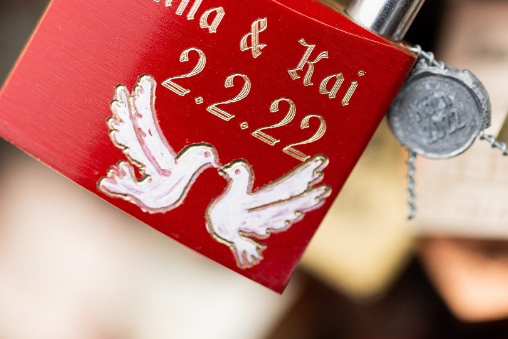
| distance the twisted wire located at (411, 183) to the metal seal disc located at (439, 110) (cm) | 1.2 |
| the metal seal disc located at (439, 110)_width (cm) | 1.3 |
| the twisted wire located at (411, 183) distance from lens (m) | 0.103 |
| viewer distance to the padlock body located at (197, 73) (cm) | 9.4 |
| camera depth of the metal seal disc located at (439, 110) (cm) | 9.6 |
